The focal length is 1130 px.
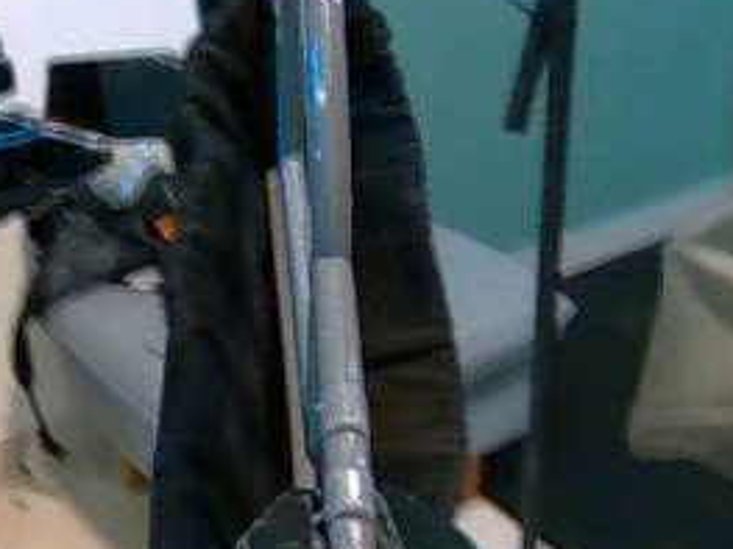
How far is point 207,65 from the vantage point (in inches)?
6.54

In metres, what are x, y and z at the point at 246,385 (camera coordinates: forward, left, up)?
(0.145, 0.016, -0.014)

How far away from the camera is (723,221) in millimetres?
608

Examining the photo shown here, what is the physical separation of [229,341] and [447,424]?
0.041 metres

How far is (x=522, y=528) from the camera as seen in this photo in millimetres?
844

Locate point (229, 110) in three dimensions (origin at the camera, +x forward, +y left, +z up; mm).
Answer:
(159, 19, 23)

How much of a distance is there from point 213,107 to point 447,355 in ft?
0.167

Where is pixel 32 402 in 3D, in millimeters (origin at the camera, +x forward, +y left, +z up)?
(1328, 406, -153)

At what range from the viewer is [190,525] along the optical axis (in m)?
0.139

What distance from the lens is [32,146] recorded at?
0.339 meters

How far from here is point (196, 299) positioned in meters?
0.149

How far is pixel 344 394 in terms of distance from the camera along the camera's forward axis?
107 mm

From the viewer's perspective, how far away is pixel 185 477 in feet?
0.465

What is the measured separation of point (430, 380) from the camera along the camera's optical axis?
170 millimetres
